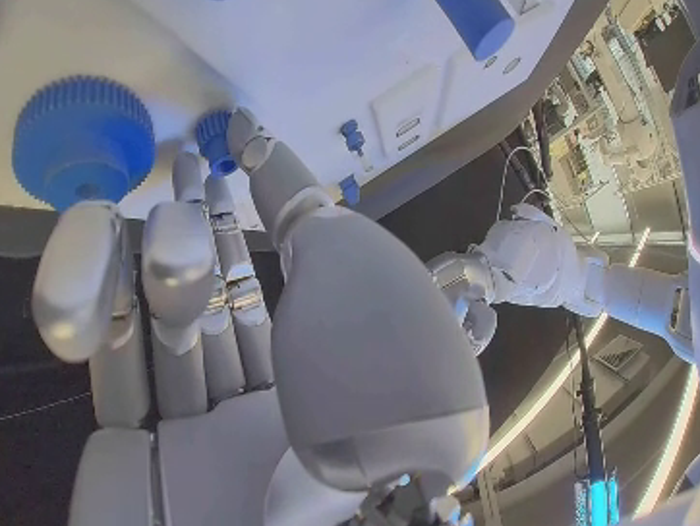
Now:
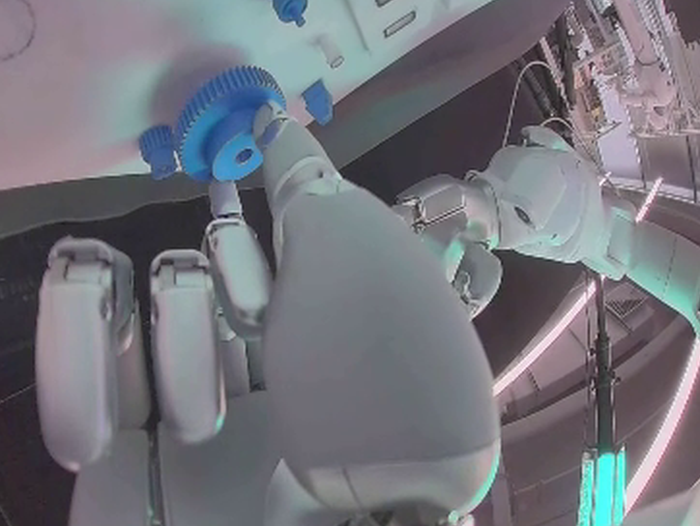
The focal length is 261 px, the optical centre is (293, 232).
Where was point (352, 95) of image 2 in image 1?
[373, 182]
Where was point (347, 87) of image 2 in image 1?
[369, 178]
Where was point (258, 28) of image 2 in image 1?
[329, 149]
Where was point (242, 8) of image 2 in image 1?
[326, 140]
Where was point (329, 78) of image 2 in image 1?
[360, 175]
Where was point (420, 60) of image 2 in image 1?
[419, 158]
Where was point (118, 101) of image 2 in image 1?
[241, 182]
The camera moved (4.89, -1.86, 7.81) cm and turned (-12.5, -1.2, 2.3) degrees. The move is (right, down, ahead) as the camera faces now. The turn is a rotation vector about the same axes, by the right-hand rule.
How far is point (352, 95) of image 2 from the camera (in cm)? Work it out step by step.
In image 1: (373, 182)
Lens distortion: too large to triangulate
Estimated depth ≈ 25.9 cm
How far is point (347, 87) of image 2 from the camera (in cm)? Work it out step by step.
In image 1: (369, 178)
Lens distortion: too large to triangulate
Estimated depth ≈ 23.3 cm
